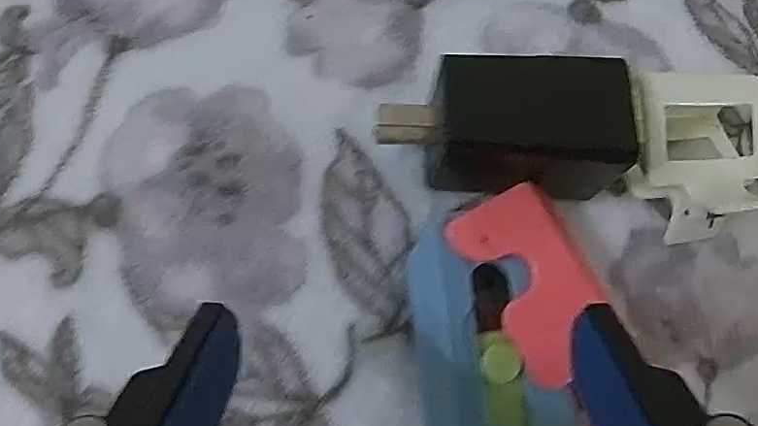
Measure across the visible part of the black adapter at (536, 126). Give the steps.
True span ~ 7.0 cm
Edges: (376, 125), (636, 128)
Apparent span = sqrt((636 - 376)**2 + (128 - 125)**2) = 260 px
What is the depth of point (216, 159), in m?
0.17
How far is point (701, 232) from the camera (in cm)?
17.8
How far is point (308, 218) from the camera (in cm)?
16.8
